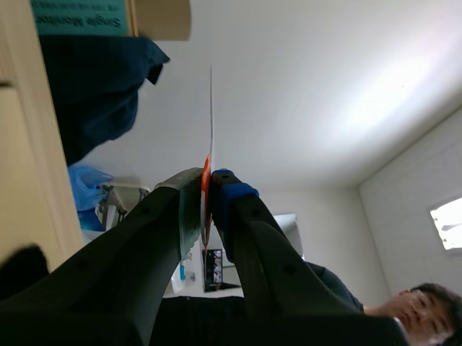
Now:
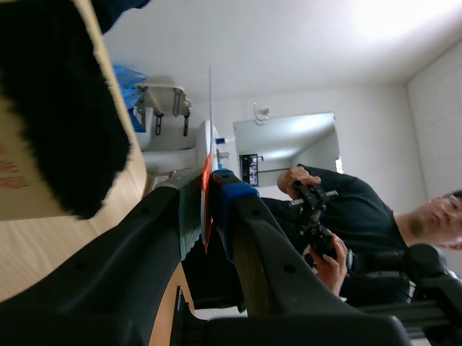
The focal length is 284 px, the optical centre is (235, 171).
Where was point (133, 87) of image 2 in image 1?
[98, 187]
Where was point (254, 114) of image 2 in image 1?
hidden
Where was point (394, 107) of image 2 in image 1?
[350, 209]
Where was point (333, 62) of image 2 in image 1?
[292, 169]
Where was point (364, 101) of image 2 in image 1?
[322, 203]
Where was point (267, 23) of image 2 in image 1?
[231, 137]
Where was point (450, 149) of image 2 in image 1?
[404, 251]
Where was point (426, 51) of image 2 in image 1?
[370, 163]
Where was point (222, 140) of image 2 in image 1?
hidden
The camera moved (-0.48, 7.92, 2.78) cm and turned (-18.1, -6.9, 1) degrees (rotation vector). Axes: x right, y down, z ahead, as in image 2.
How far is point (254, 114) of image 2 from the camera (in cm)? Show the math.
In image 1: hidden, so can't triangulate
Estimated depth ~ 249.3 cm
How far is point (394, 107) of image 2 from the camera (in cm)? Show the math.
In image 1: (350, 209)
Lens distortion: small
With the camera's turn undone = (350, 209) rotated by (18.1, 6.9, -1) degrees = (393, 115)
Shift in y = 115 - 107 = 8 px, too small to triangulate
Estimated depth ~ 239.3 cm
